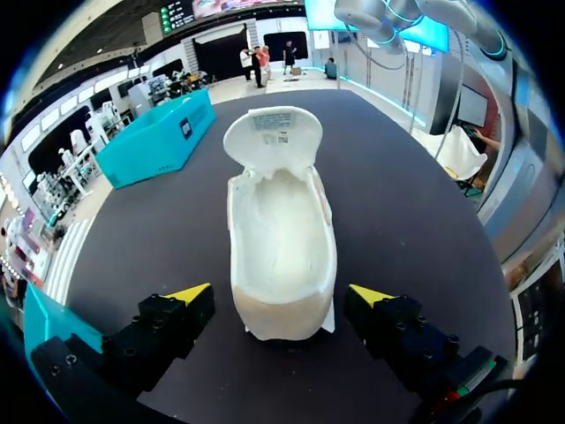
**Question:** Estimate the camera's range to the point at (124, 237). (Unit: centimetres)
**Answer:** 29.0

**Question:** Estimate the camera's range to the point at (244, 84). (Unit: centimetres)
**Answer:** 492.8

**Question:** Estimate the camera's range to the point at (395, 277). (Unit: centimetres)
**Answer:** 19.3

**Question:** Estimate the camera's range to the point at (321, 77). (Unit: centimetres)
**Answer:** 460.7

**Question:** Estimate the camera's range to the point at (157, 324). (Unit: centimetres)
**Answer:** 5.4

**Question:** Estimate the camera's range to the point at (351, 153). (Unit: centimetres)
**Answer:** 36.8

